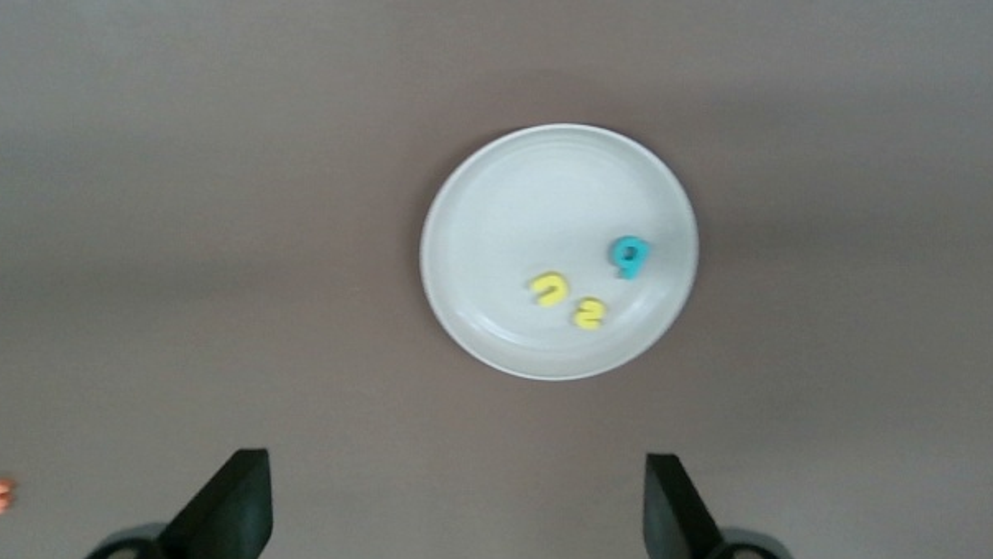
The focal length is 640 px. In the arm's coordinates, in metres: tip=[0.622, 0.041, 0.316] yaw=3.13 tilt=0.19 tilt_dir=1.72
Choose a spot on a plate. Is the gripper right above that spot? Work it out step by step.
Plate: pixel (502, 193)
Going straight down, the gripper lands at: (472, 193)
Error right in the picture: about 0.022 m
Error up in the picture: about -0.002 m
Picture right, in the arm's axes = (cos(yaw), sin(yaw)) = (cos(3.13), sin(3.13)) = (-1.000, 0.012)
Picture up, in the arm's axes = (-sin(yaw), cos(yaw)) = (-0.012, -1.000)
Move = error right * picture right + error up * picture up = 0.022 * (-1.000, 0.012) + (-0.002) * (-0.012, -1.000) = (-0.022, 0.002) m
Goal = tip + move = (0.622, 0.041) + (-0.022, 0.002) = (0.600, 0.043) m
Length of the move = sqrt((-0.022)^2 + 0.002^2) = 0.022 m
Lined up (within 0.02 m)? 0.022 >= 0.02, so no
